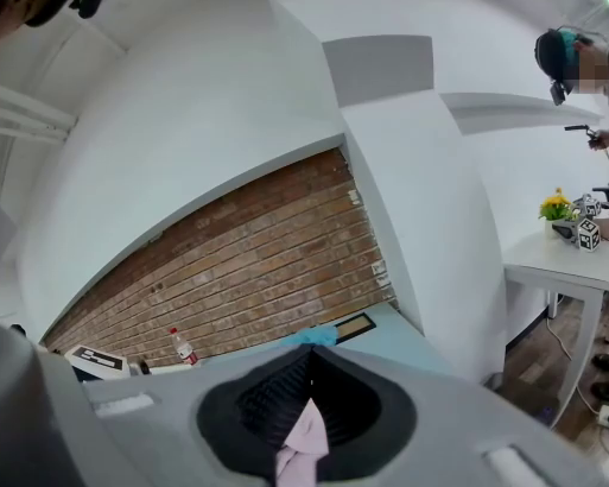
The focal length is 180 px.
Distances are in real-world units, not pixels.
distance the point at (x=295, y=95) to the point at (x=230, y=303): 36 inches.
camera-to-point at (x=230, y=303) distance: 30 inches.
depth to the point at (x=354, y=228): 28 inches.
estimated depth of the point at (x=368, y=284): 28 inches.
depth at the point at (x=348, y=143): 23 inches.
